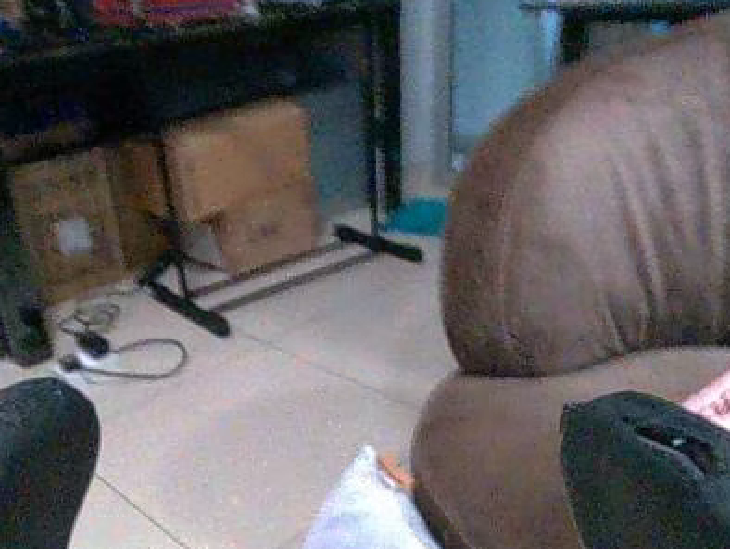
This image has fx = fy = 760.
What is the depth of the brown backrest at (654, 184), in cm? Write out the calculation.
Physical size ≈ 33.8 cm
Endpoints: (636, 47), (676, 344)
Size in the image = sqrt((676 - 636)^2 + (344 - 47)^2) = 300 px
Distance = focal length * physical size / size in the image = 760 * 33.8 / 300 = 85.6 cm
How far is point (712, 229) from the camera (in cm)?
81.4
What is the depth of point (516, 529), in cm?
63.0
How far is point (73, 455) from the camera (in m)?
0.092
